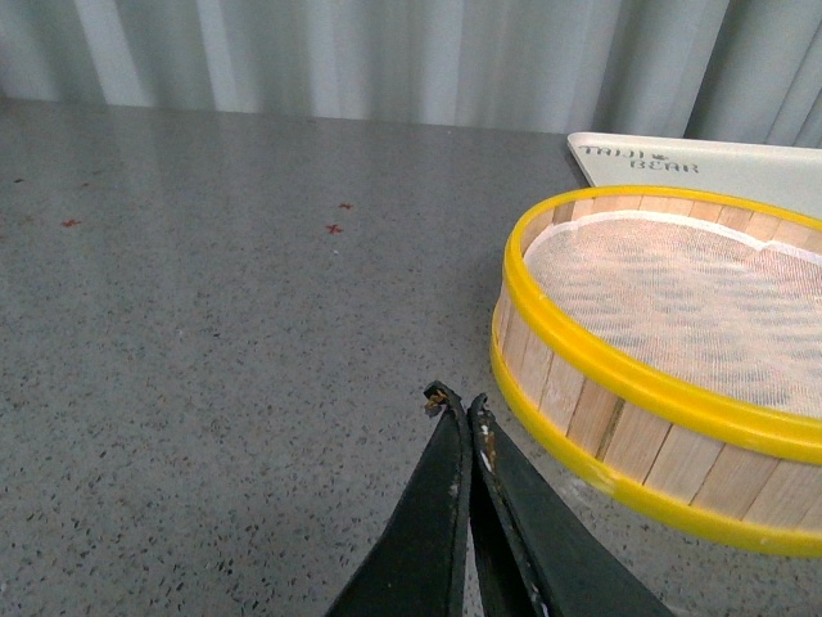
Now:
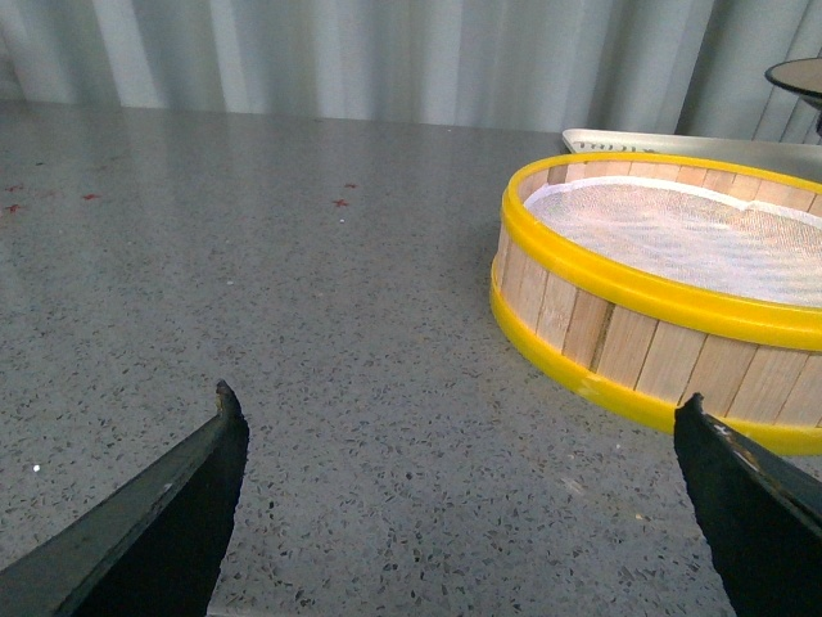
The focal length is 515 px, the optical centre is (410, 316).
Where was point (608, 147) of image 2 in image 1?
[615, 154]
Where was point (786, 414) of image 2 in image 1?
[807, 522]
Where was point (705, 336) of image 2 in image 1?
[723, 444]
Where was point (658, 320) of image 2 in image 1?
[672, 423]
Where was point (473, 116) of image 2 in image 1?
[474, 114]
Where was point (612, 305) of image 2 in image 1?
[622, 400]
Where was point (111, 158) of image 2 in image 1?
[94, 172]
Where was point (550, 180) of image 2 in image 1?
[555, 219]
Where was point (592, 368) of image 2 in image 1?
[599, 456]
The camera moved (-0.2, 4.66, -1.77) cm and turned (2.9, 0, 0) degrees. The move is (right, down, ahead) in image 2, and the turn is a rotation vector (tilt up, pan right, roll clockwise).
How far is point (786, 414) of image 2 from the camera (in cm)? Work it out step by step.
Same point in image 1: (807, 522)
Lens distortion: small
Corrected for the turn = (807, 522) rotated by (-2.9, 0, 0) degrees = (816, 553)
Parallax in y = 553 − 414 = 139 px
Pixels from centre = 553 − 316 = 237 px
Depth = (focal length × move down − pixels from centre × move ahead) ÷ parallax = (515 × 4.66 − 237 × (-1.77)) ÷ 139 = (2399.9 − (-419.49)) ÷ 139 = 2819.39 ÷ 139 = 20.3 cm
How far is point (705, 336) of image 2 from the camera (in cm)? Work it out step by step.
Same point in image 1: (723, 444)
Lens distortion: small
Corrected for the turn = (723, 444) rotated by (-2.9, 0, 0) degrees = (727, 472)
Parallax in y = 472 − 336 = 136 px
Pixels from centre = 472 − 316 = 156 px
Depth = (focal length × move down − pixels from centre × move ahead) ÷ parallax = (515 × 4.66 − 156 × (-1.77)) ÷ 136 = (2399.9 − (-276.12)) ÷ 136 = 2676.02 ÷ 136 = 19.7 cm
